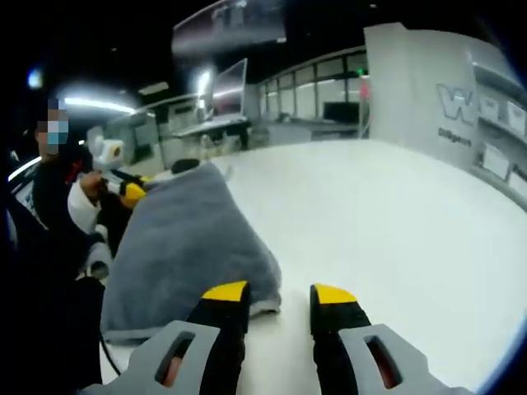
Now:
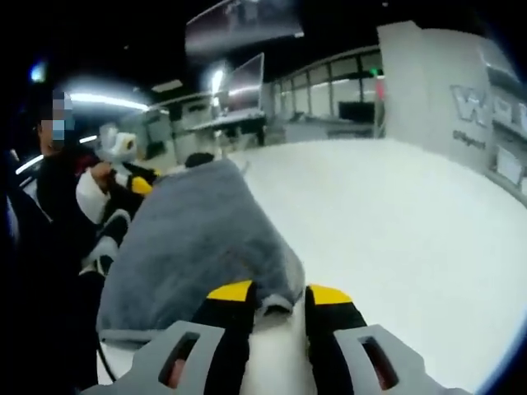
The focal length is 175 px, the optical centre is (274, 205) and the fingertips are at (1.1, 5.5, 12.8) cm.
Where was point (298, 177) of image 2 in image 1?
[278, 180]
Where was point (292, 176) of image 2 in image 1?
[273, 179]
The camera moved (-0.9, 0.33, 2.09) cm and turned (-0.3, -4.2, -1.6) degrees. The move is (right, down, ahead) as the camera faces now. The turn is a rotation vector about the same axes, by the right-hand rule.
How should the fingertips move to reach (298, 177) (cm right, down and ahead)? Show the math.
Match in image 1: (278, 180)
Lens distortion: small
Corrected for the turn = (278, 180) rotated by (0.3, 4.2, 1.6) degrees = (292, 179)
Parallax in x = 292 − 298 = -6 px, too small to triangulate
Depth by eye ≈ 34.8 cm
Right of the camera = (x − centre x) × depth ÷ focal length = (298 − 274) × 34.8 ÷ 175 = 4.8 cm
Down from the camera = (y − centre y) × depth ÷ focal length = (177 − 205) × 34.8 ÷ 175 = -5.6 cm
Offset = (right, down, depth) − fingertips = (4.8, -5.6, 34.8) − (1.1, 5.5, 12.8) = (3.7, -11.1, 22.0) cm
Between the fingers? no
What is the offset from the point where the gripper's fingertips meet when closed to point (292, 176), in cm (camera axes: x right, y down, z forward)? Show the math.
Match in image 1: (273, 179)
Lens distortion: small
Corrected for the turn = (273, 179) rotated by (0.3, 4.2, 1.6) degrees = (287, 178)
Parallax in x = 287 − 292 = -5 px, too small to triangulate
Depth by eye ≈ 35.4 cm
Right of the camera ≈ 3.8 cm
Down from the camera ≈ -5.9 cm
Offset = (right, down, depth) − fingertips = (3.8, -5.9, 35.4) − (1.1, 5.5, 12.8) = (2.7, -11.4, 22.6) cm
Between the fingers? no
